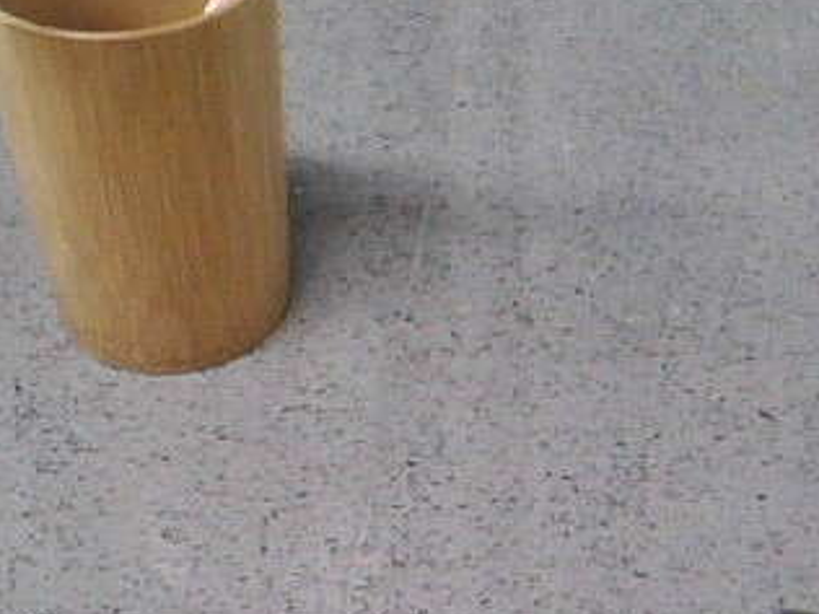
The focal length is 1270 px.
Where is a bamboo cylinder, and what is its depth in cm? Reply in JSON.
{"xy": [141, 104], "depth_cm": 33.3}
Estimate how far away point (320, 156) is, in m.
0.49
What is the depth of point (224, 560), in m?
0.37
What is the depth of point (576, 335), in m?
0.43
